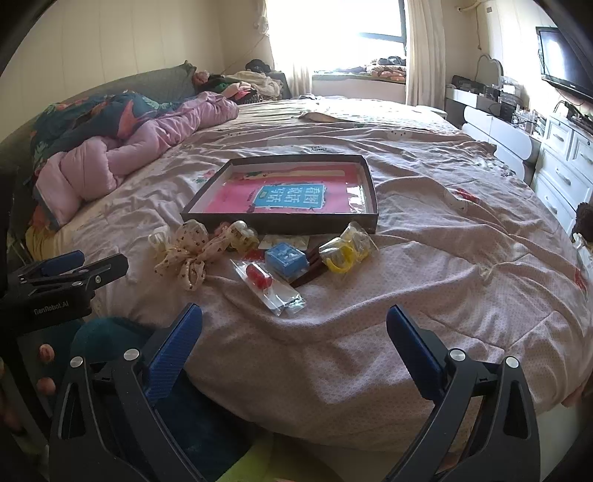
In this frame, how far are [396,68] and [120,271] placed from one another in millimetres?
3142

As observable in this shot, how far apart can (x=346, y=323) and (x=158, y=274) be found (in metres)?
0.250

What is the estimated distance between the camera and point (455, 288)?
20.6 cm

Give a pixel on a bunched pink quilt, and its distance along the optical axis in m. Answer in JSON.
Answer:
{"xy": [122, 148], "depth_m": 0.634}

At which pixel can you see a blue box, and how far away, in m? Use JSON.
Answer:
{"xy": [285, 259], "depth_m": 0.243}

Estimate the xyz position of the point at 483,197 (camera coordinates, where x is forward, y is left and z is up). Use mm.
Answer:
(341, -389, 95)

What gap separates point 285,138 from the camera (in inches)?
25.37

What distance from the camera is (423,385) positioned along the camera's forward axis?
65 mm

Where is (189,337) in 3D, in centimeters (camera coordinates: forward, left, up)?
(9.2, 4.9, -4.4)

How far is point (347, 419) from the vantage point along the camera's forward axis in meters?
0.145

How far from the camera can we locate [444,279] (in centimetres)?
22.3

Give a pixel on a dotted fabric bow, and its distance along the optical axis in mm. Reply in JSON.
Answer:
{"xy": [189, 252], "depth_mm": 271}

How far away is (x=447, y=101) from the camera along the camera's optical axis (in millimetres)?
1874

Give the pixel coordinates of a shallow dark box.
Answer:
(372, 207)

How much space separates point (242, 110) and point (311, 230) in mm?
1556

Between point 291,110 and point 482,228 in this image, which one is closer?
point 482,228

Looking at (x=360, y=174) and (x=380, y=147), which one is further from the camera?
(x=380, y=147)

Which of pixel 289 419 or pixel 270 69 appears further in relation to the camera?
pixel 270 69

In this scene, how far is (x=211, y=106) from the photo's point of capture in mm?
1089

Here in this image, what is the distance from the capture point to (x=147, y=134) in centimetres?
71.5

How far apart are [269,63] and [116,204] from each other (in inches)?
110.59
